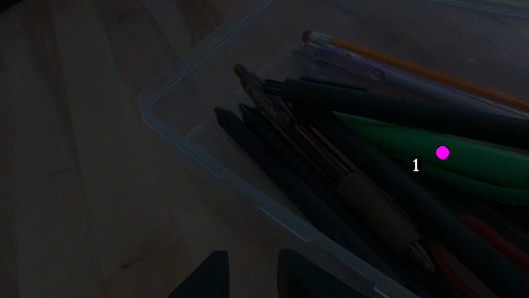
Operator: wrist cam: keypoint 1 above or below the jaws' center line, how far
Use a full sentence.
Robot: The vertical component of keypoint 1's offset from the gripper axis, in the wrist image, is 2.6 centimetres up.
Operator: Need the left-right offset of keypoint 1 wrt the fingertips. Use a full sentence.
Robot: I need to move sideways to line up with keypoint 1, and the move is 6.5 centimetres to the right.
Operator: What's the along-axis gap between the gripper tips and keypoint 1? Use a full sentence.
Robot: Counting only the direction the gripper points, keypoint 1 is ahead of the jaw tips by 3.8 centimetres.
